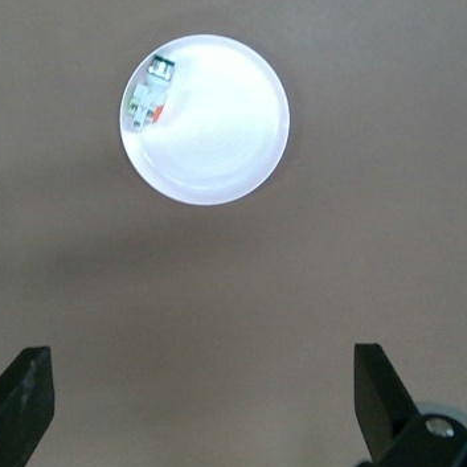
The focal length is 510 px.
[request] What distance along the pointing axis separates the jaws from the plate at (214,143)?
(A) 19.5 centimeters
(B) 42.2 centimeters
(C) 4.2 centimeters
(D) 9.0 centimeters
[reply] B
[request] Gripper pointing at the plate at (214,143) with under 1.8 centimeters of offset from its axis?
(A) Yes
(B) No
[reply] B
